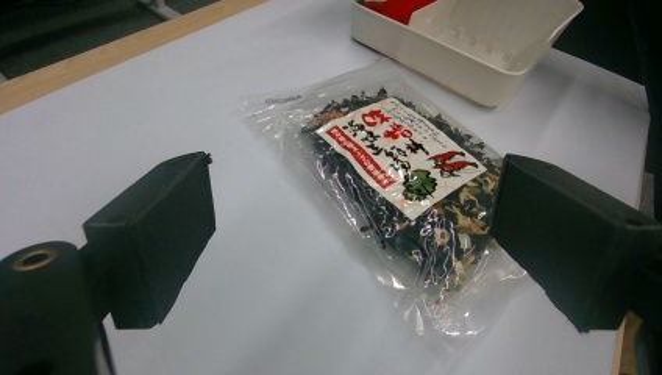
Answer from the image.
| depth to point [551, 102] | 41.5 cm |
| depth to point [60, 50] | 142.2 cm |
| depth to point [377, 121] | 31.8 cm |
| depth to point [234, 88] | 35.9 cm |
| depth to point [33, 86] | 33.5 cm |
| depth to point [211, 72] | 37.0 cm |
